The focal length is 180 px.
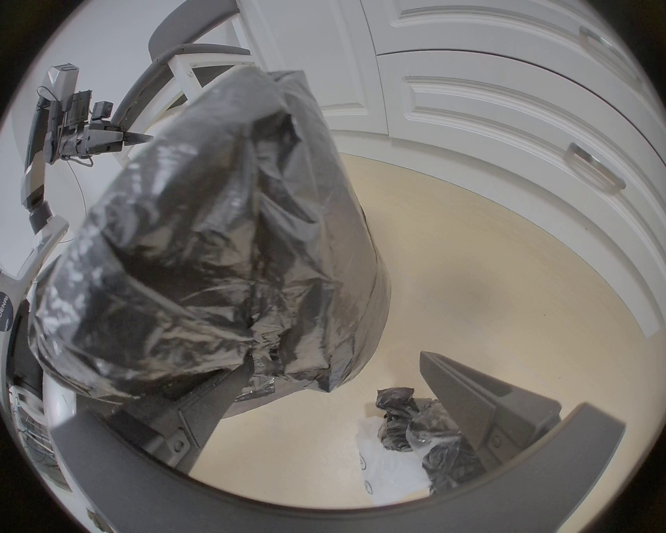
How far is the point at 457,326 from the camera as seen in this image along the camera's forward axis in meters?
0.191

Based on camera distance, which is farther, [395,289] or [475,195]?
[475,195]

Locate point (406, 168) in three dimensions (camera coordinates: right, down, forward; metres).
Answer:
(0.181, -0.245, 0.391)

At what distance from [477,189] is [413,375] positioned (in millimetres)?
359

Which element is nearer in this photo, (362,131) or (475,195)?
(475,195)

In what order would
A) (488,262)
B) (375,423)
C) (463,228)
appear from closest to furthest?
(375,423)
(488,262)
(463,228)

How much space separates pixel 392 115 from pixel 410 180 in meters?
0.150

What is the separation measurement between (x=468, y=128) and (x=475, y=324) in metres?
0.312

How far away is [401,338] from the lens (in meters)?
0.205

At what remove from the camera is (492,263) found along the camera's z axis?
21.5 centimetres

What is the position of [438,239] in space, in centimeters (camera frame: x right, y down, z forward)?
(17.3, -4.4, 26.5)

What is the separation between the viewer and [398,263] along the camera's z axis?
0.865 ft

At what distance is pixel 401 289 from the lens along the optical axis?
0.789 feet

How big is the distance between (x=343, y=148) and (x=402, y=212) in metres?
0.341

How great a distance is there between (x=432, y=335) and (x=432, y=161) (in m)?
0.347

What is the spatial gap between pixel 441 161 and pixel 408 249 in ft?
0.719

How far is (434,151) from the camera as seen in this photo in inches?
11.81

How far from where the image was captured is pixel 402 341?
0.203 metres

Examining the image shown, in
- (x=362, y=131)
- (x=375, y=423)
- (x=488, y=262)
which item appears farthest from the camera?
(x=362, y=131)

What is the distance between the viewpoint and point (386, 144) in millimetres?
382

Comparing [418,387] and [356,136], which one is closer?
[418,387]

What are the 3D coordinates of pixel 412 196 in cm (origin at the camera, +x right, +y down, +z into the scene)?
(16.3, -14.5, 33.4)

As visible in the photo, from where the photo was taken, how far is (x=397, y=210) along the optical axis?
32.4cm
